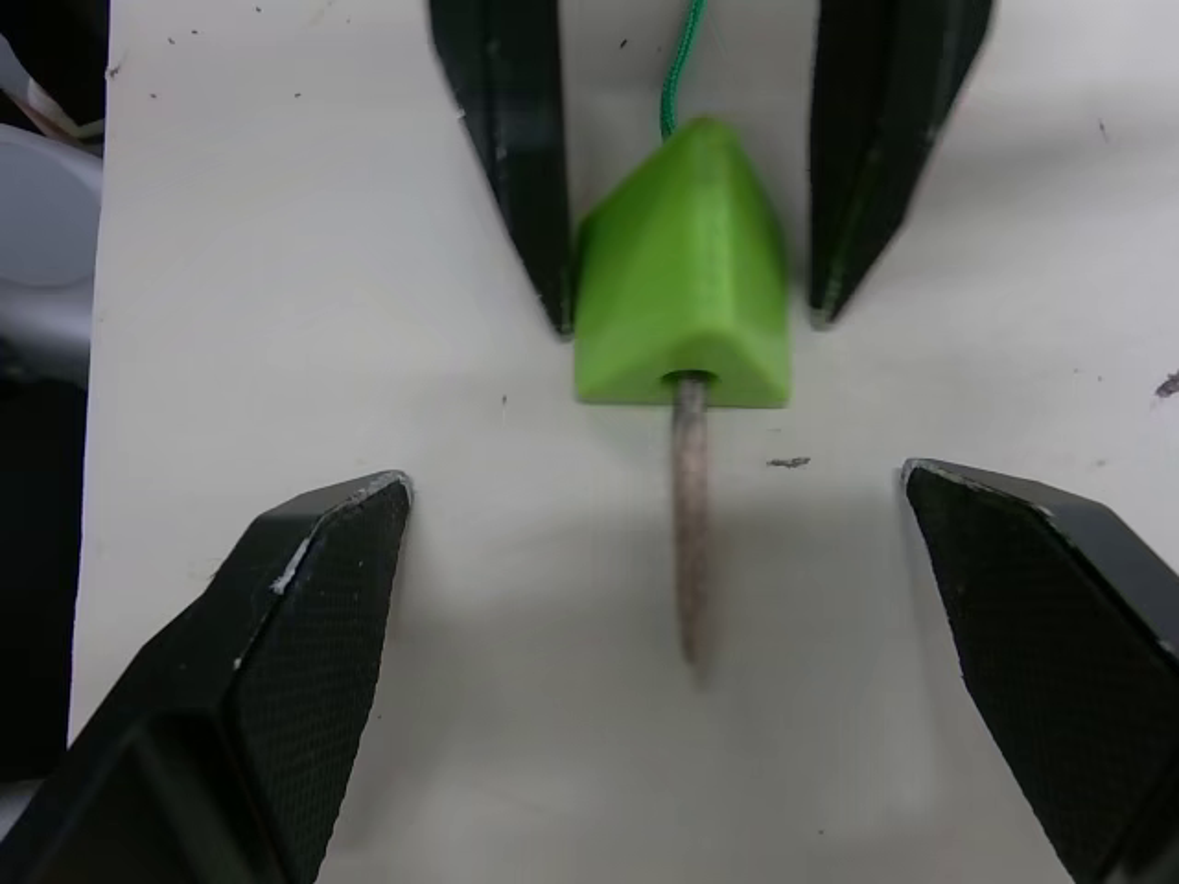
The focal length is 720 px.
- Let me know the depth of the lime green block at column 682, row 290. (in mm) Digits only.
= 83
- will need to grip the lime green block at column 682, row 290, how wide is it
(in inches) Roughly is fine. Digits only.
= 1
